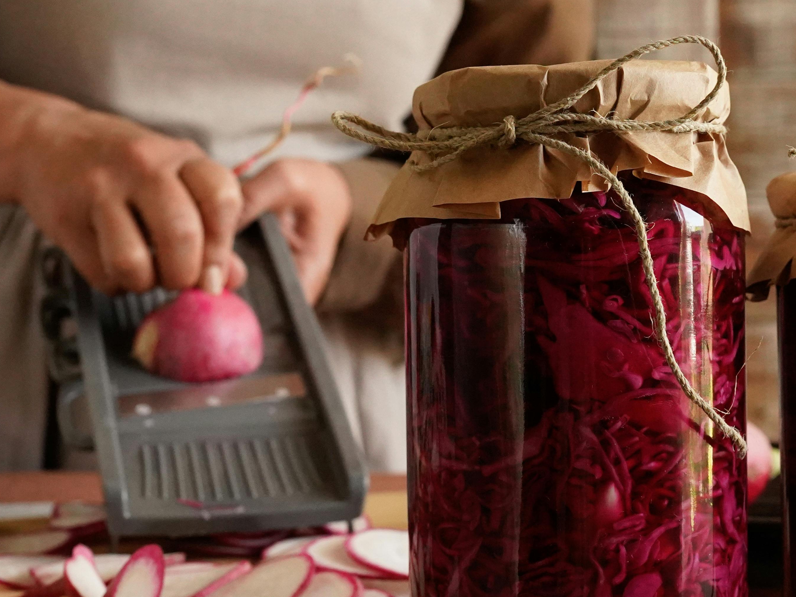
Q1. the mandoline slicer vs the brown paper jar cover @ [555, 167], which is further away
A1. the mandoline slicer

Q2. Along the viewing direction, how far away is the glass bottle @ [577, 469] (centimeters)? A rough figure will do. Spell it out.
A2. fifty-six centimetres

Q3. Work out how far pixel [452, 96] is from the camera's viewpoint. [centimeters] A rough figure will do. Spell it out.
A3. fifty-seven centimetres

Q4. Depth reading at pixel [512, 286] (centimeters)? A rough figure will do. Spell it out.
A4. fifty-six centimetres

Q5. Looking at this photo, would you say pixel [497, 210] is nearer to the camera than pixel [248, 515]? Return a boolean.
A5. true

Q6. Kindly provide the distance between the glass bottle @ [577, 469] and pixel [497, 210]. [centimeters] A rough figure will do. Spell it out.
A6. eight centimetres

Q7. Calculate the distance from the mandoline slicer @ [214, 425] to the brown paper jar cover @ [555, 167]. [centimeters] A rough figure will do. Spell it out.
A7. forty-one centimetres

